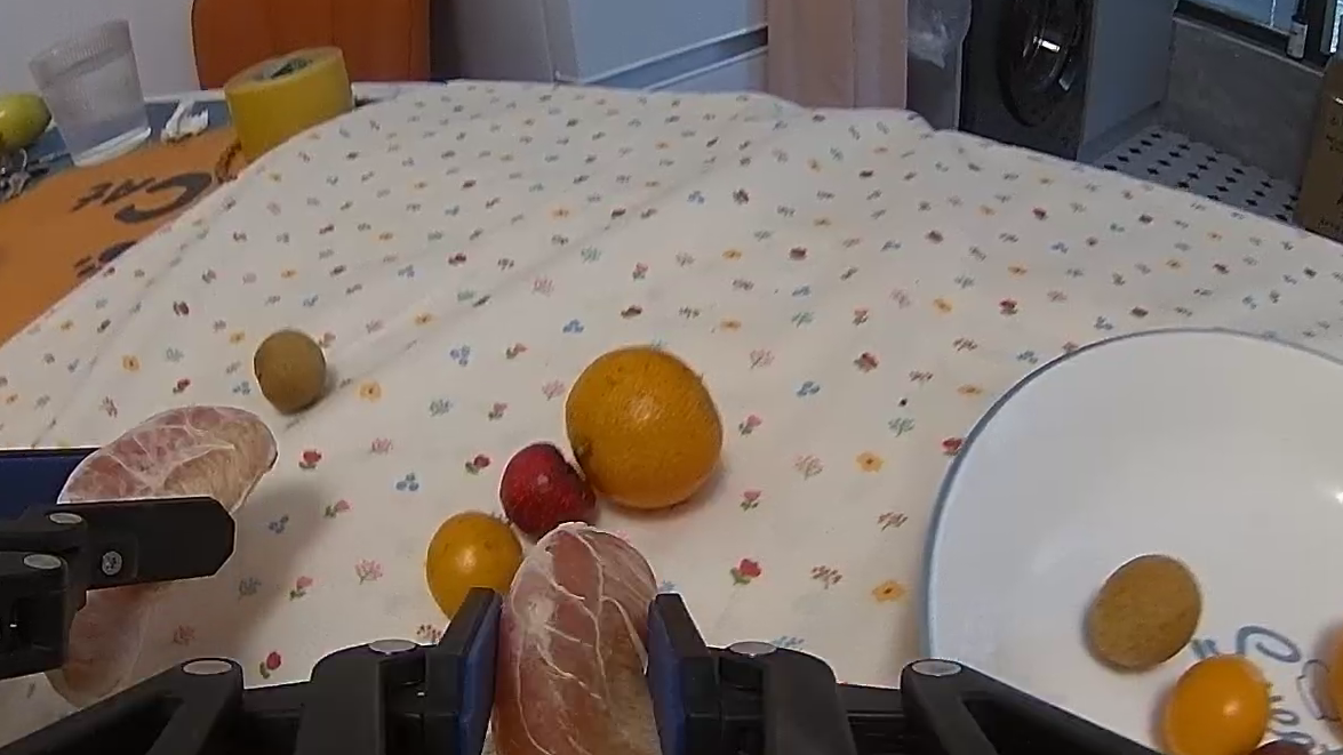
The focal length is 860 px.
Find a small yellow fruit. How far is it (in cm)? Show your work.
Position in the image: (476, 551)
Endpoints: (427, 578), (517, 536)
Span in pixels = sqrt((517 - 427)^2 + (578 - 536)^2) = 99 px
Real span ≈ 2.5 cm
Depth = focal length * real span / span in pixels = 860 * 2.5 / 99 = 21.7 cm
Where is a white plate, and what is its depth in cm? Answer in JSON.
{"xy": [1301, 483], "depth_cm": 17.7}
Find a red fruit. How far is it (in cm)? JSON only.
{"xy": [545, 495], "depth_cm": 21.6}
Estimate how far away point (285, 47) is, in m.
1.10
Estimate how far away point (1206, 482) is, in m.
0.19
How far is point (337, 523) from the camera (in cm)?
24.1
